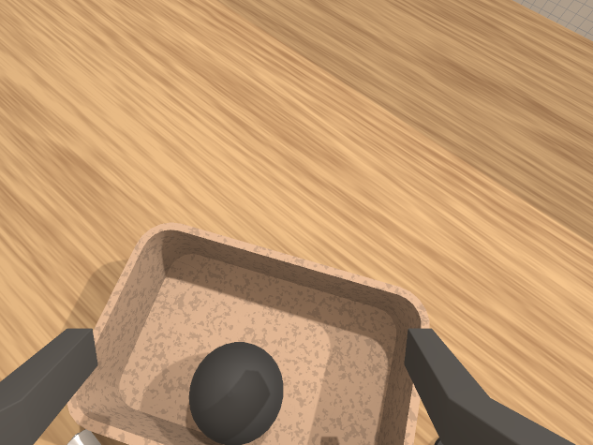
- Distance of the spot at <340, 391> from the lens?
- Close to 17.0 cm.
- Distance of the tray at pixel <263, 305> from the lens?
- Close to 18.5 cm.
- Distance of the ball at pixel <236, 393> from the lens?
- Close to 13.3 cm.
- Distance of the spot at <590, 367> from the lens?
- Close to 17.9 cm.
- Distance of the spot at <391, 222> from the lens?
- Close to 20.8 cm.
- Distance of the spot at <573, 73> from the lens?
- Close to 25.5 cm.
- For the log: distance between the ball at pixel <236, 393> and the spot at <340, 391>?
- 6.0 cm
